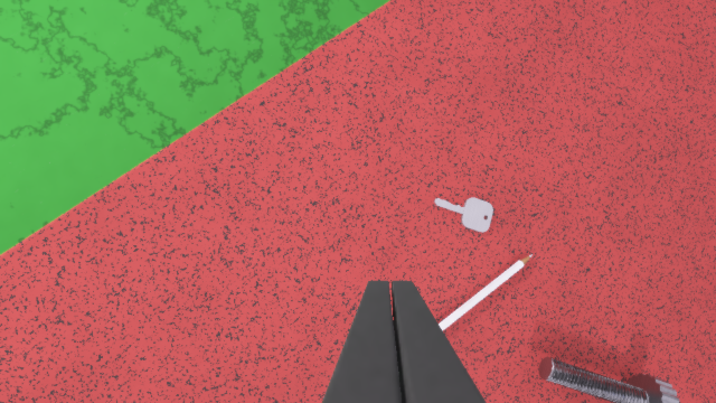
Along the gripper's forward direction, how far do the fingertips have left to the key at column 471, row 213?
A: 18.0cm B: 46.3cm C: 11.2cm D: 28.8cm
D
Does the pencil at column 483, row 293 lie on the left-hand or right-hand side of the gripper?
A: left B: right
B
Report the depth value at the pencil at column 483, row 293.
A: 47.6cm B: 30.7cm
A
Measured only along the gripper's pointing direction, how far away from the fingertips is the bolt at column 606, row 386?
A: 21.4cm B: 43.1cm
A
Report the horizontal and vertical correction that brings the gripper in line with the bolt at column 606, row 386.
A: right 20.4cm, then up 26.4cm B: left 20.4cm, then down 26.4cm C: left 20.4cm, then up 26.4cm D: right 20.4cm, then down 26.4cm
D
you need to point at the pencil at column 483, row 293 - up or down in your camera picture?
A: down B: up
A
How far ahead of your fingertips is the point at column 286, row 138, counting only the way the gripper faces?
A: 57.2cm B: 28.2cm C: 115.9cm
B
